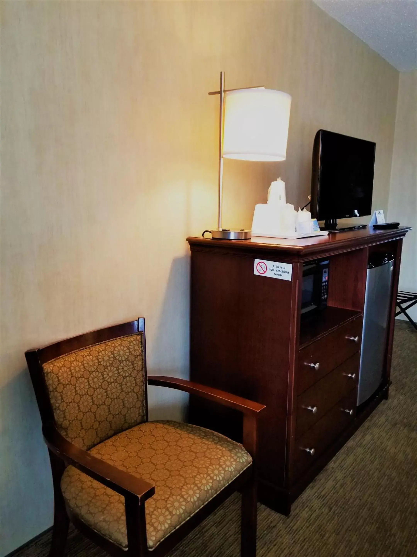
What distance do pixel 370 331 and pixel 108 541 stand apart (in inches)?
70.2

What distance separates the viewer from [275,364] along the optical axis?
1.68m

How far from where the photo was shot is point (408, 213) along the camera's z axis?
4.23m

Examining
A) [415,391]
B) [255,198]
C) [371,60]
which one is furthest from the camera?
[371,60]

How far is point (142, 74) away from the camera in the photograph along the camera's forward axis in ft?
5.36

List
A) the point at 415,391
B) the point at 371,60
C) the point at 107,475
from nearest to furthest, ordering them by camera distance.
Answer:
the point at 107,475, the point at 415,391, the point at 371,60

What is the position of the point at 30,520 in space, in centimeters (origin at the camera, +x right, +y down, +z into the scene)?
(-65, 88, 151)

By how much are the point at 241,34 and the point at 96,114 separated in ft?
3.32

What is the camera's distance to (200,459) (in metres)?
1.35

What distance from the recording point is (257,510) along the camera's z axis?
1.72 m

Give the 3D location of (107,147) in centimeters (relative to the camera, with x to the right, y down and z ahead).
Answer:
(-38, -49, 155)

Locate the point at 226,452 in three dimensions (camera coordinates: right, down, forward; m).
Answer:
(0.06, 0.58, 1.40)

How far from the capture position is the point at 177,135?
5.96 feet

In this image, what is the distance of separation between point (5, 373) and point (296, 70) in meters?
2.28

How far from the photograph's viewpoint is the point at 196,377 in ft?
6.53

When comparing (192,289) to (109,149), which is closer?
(109,149)

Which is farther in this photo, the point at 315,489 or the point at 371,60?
the point at 371,60

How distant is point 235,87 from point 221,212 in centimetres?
66

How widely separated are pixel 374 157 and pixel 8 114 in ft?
7.68

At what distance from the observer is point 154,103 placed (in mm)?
1693

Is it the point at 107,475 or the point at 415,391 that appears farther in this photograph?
the point at 415,391

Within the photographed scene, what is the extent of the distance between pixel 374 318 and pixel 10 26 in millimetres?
2174

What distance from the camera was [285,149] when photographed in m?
1.77
